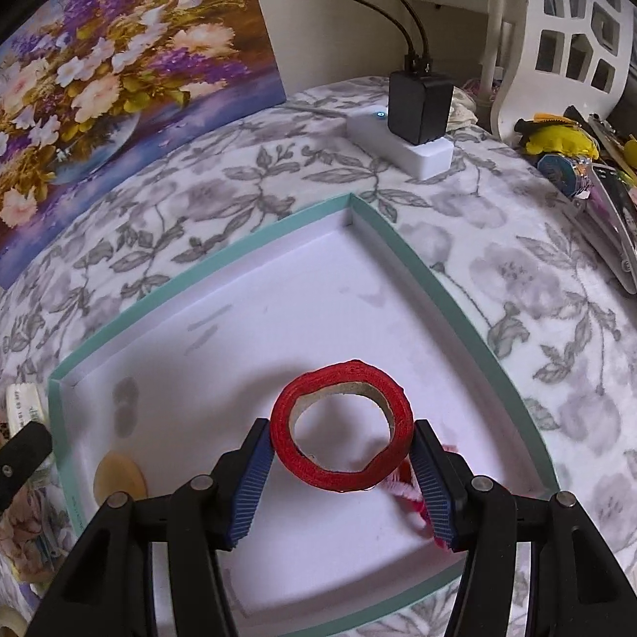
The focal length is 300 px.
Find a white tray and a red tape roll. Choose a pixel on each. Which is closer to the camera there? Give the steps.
White tray: pixel (326, 286), depth: about 19.5 cm
Red tape roll: pixel (353, 377), depth: about 11.9 cm
Comparison: 11.9 < 19.5
Answer: red tape roll
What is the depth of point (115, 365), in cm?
18.9
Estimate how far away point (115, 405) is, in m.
0.18
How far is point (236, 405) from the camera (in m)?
0.17
